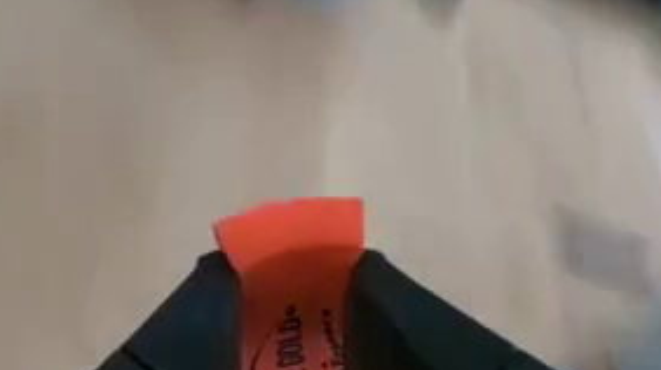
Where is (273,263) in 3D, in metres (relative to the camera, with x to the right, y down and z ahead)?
(-0.008, 0.010, 0.099)

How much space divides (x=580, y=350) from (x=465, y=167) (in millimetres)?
108

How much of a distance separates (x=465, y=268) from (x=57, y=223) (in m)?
0.198

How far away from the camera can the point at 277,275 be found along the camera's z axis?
0.100m

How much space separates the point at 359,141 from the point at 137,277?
15.0 centimetres

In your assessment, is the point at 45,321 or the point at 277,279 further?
the point at 45,321

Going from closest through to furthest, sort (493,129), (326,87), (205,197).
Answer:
(205,197) → (326,87) → (493,129)

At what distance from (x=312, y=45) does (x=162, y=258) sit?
17.3 centimetres

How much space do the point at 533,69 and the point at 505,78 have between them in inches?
1.16

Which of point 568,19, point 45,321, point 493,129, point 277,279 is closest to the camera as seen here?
point 277,279

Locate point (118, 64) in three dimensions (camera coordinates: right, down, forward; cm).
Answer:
(-10.4, -5.9, 35.7)

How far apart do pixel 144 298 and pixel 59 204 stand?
5.3cm

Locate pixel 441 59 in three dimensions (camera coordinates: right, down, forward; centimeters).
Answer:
(6.6, -7.7, 47.6)

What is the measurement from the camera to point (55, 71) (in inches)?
13.25

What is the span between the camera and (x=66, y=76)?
1.111 feet

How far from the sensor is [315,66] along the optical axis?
421 millimetres

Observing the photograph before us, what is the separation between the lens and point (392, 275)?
99mm

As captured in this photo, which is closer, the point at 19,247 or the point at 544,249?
the point at 19,247

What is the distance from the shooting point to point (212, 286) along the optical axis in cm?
9.0

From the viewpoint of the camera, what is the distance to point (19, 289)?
273mm

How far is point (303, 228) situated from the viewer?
0.327ft

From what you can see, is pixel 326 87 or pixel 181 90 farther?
pixel 326 87

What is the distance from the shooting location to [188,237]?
1.057ft
